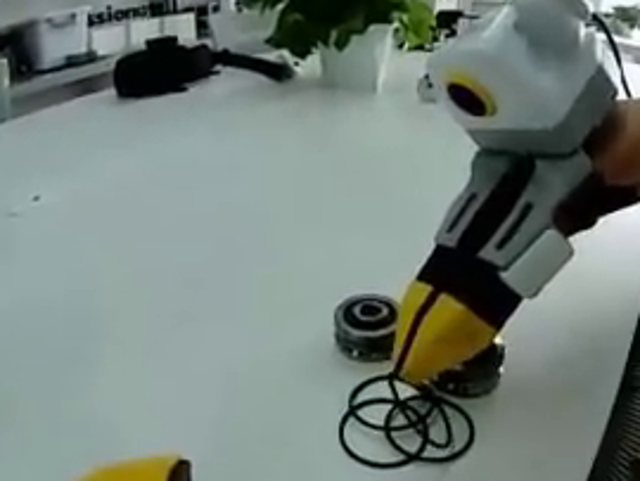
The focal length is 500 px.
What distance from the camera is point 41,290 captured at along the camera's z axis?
36.2 cm

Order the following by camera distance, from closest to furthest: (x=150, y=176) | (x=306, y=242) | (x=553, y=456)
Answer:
(x=553, y=456)
(x=306, y=242)
(x=150, y=176)

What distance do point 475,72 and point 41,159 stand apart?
26.77 inches

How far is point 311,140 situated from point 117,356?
1.403ft

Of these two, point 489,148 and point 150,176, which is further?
point 150,176

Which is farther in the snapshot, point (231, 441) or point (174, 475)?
point (231, 441)

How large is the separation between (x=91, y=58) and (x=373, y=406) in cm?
240.5

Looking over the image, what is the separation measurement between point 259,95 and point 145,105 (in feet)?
0.761

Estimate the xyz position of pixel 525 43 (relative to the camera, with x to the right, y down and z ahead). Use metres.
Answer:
(0.086, -0.086, 0.191)

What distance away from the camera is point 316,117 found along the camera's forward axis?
76.3cm

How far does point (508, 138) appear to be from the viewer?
0.740 ft

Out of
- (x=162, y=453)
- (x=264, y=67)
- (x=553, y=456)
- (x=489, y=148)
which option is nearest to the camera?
(x=553, y=456)

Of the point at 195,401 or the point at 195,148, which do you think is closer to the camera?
the point at 195,401

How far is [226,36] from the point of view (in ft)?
4.458

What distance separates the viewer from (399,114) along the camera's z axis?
2.489ft

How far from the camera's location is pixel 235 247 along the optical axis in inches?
15.97

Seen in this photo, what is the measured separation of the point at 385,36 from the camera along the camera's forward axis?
899mm

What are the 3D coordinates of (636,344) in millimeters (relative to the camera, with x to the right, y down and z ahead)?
(229, 79, 309)

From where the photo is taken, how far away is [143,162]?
24.09 inches

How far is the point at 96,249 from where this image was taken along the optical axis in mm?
415

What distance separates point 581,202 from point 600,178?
1.6 cm

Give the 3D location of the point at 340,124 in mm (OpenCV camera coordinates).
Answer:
(26, -170, 721)

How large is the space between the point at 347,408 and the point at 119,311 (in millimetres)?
183
